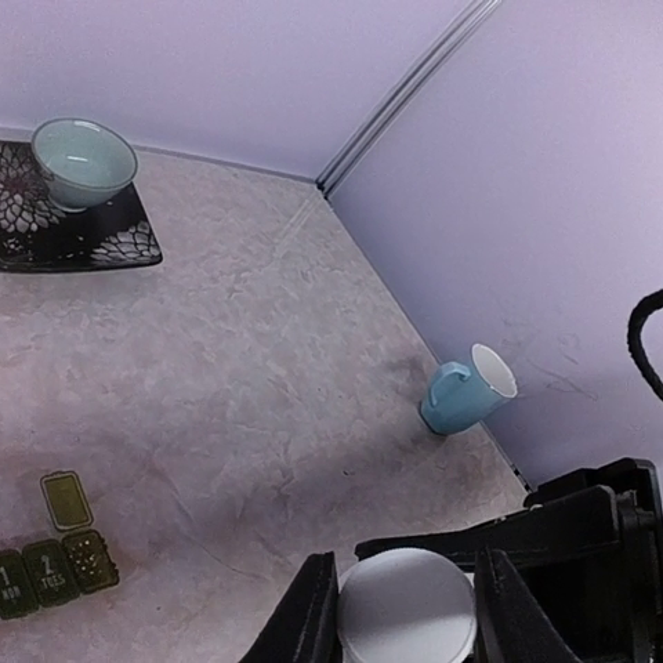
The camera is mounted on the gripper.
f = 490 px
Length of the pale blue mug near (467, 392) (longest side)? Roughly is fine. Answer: 13 cm
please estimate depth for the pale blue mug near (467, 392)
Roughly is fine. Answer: 58 cm
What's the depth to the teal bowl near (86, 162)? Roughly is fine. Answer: 43 cm
